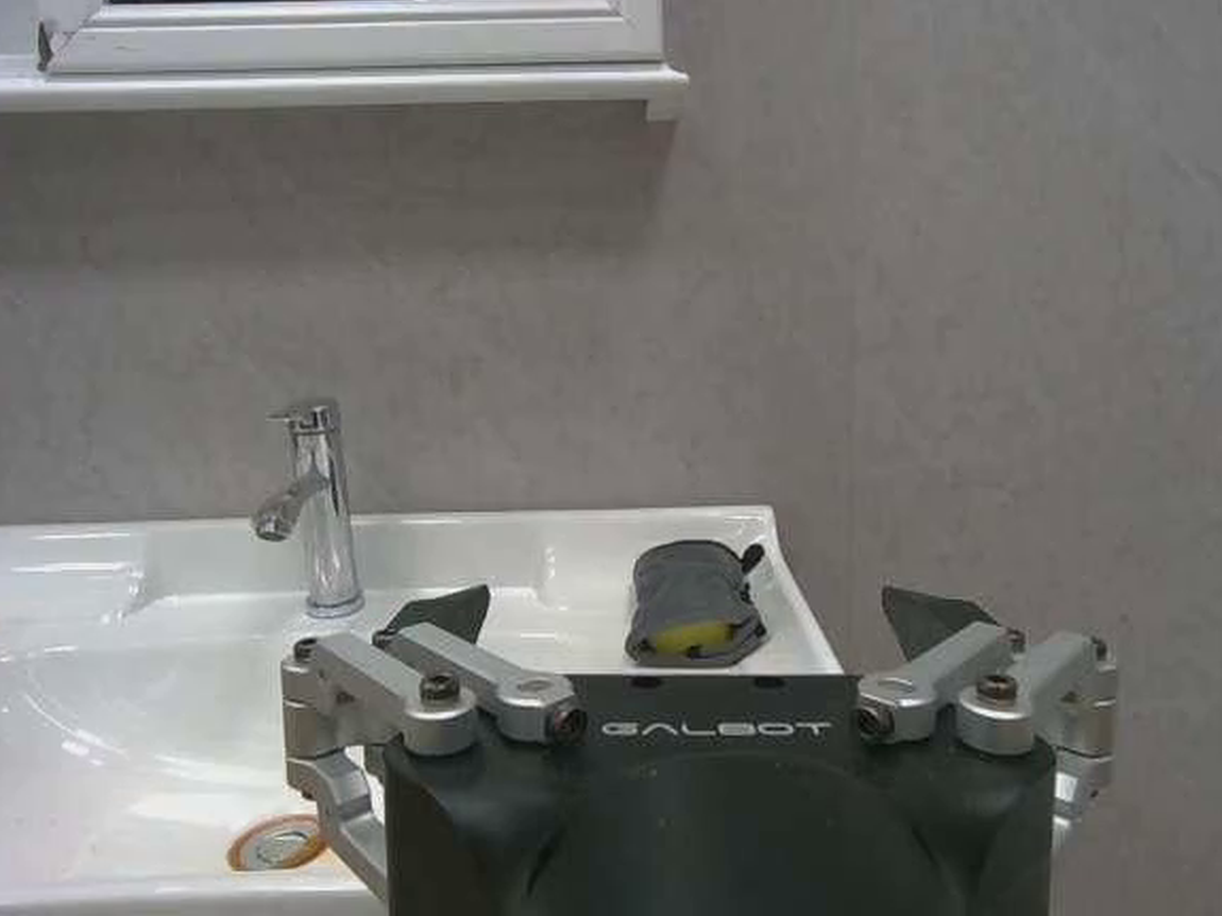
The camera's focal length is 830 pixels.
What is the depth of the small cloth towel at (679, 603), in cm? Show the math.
Real size ~ 8.9 cm
Edges: (636, 603), (751, 603)
Apparent size = 751 - 636 = 115 px
Distance = focal length * real size / apparent size = 830 * 8.9 / 115 = 64.2 cm
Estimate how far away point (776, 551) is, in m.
0.74
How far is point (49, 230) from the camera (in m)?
0.76
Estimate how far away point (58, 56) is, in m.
0.63
